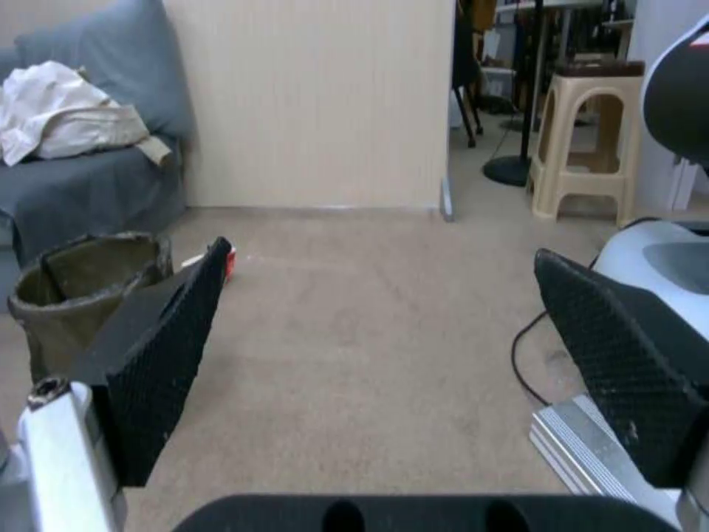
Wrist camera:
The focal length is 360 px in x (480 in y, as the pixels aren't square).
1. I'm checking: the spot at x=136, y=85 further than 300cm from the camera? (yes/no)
No
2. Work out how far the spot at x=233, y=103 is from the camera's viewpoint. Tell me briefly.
Roughly 152.6cm from the viewpoint.
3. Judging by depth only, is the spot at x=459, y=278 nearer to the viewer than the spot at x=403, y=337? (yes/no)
No
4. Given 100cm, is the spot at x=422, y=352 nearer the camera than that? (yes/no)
Yes
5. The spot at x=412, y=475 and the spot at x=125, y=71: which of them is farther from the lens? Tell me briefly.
The spot at x=125, y=71 is more distant.
